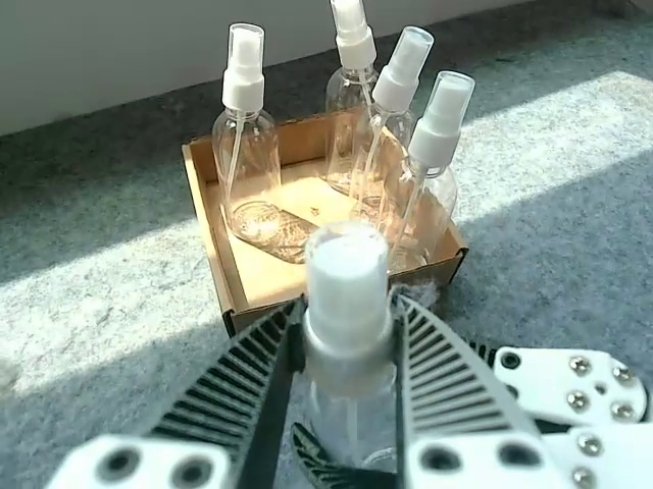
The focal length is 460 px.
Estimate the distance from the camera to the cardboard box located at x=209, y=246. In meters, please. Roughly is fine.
0.28 m.
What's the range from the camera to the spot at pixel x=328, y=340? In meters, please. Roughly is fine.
The spot at pixel x=328, y=340 sits about 0.12 m away.
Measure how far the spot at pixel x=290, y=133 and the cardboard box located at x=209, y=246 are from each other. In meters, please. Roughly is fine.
Close to 0.13 m.
